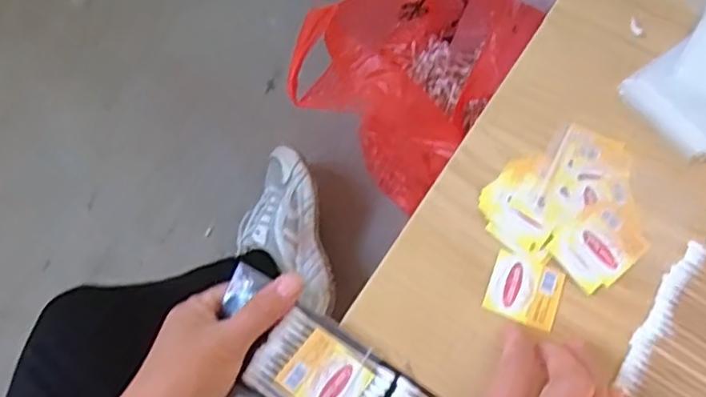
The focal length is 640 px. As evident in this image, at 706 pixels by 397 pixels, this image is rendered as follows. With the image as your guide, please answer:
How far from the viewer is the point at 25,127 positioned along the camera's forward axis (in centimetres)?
100.9

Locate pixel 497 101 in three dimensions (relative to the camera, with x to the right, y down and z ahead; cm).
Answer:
(10.0, -6.7, 44.0)

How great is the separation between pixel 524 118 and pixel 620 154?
2.72 inches

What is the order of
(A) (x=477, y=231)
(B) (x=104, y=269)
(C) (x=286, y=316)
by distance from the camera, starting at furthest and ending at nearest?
(B) (x=104, y=269)
(A) (x=477, y=231)
(C) (x=286, y=316)

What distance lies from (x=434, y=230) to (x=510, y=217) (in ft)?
0.16

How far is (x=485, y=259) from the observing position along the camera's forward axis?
399mm

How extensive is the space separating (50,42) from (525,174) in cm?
94.9

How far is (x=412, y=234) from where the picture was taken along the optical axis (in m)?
0.40

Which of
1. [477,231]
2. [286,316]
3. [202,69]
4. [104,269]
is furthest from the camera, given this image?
[202,69]

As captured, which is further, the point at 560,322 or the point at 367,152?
the point at 367,152

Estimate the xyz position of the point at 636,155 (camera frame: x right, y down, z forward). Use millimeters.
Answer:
(192, -29, 431)

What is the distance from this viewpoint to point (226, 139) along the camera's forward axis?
981mm

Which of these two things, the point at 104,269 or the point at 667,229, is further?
the point at 104,269

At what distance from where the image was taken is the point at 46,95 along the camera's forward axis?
1.03 meters

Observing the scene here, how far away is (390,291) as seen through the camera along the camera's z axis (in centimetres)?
38.8

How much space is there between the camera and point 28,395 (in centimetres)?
46.9

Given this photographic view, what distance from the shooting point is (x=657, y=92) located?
0.43m

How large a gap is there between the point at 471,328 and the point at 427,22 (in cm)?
69.2

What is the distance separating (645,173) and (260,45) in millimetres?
789

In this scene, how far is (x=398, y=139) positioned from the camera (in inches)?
38.71

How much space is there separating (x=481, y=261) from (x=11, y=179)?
0.84 metres

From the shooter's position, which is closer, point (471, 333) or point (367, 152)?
point (471, 333)

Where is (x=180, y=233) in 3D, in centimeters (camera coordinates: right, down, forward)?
(-26.0, 5.2, 95.8)
